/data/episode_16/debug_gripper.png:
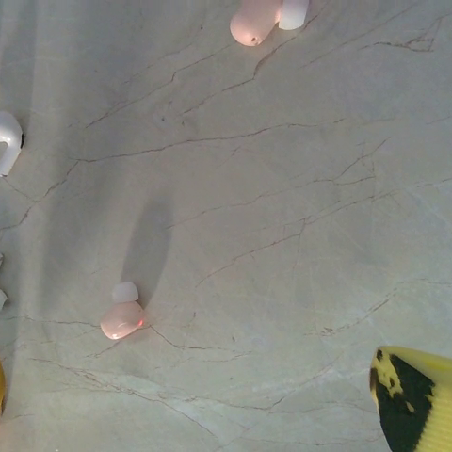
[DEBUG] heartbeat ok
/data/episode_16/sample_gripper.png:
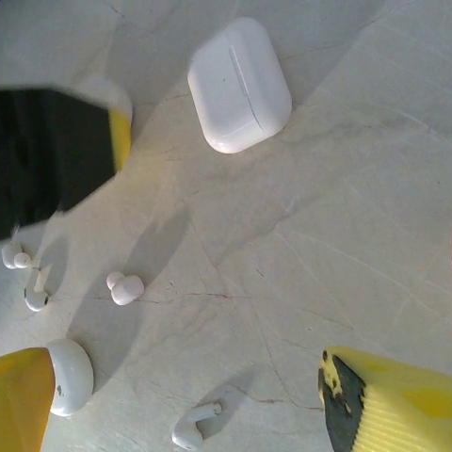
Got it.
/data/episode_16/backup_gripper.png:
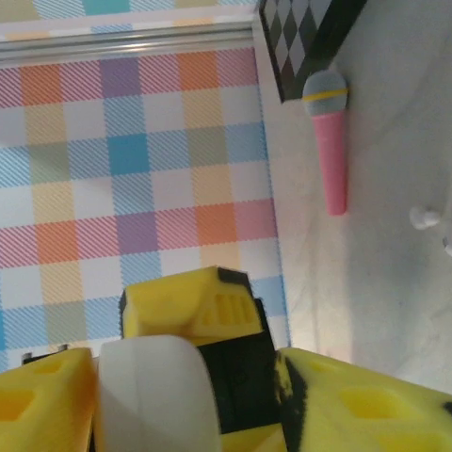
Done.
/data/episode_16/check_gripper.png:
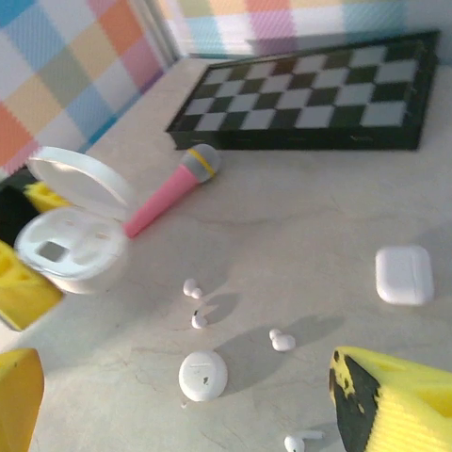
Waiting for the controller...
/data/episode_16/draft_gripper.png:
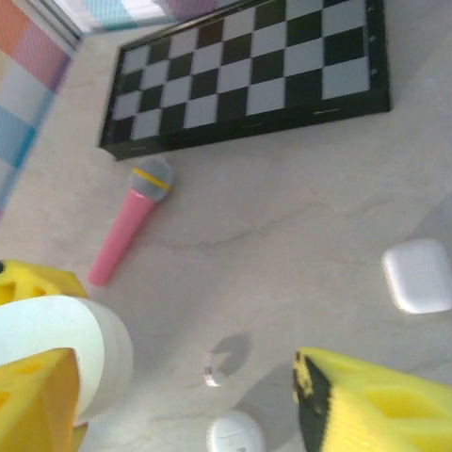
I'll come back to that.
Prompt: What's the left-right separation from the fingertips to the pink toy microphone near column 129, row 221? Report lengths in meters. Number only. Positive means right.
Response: -0.065

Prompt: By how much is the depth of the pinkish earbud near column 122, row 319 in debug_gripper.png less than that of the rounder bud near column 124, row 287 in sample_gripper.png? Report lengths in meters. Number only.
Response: 0.050

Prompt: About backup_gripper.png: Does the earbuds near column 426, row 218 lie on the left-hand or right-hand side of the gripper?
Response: right

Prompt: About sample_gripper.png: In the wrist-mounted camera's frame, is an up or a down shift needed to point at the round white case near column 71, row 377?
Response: down

